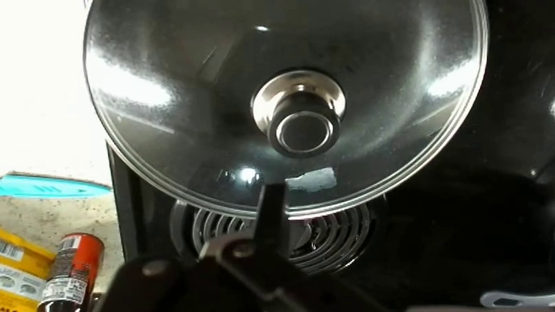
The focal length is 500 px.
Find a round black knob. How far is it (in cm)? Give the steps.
Location: (304, 127)
Endpoints: (273, 114), (336, 139)
Size in pixels = √((336 - 273)² + (139 - 114)²) = 68 px
Physical size ≈ 4.2 cm
Distance from the camera = focal length × physical size / size in pixels = 500 × 4.2 / 68 = 30.9 cm
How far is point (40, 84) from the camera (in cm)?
45.1
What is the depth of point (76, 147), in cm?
50.1
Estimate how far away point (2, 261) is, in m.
0.541
